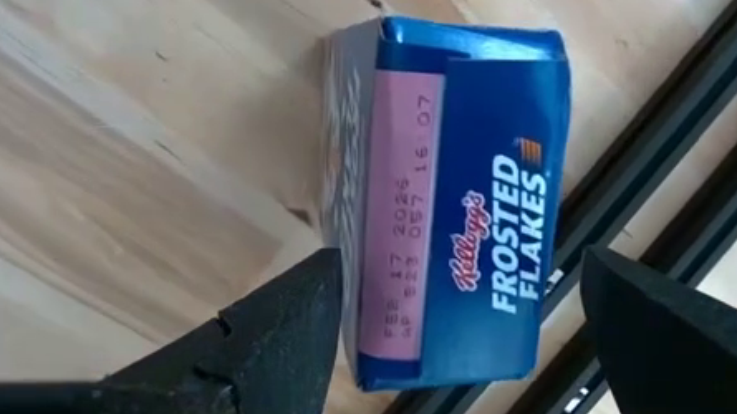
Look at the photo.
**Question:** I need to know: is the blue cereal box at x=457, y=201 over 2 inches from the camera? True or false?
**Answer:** True

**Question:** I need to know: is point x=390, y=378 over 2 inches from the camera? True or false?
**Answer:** True

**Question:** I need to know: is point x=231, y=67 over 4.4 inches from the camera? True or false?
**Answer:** True

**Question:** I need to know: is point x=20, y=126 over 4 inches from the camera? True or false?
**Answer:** True

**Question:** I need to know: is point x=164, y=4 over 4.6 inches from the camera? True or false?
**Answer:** True

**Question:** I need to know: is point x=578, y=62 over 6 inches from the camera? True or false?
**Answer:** True

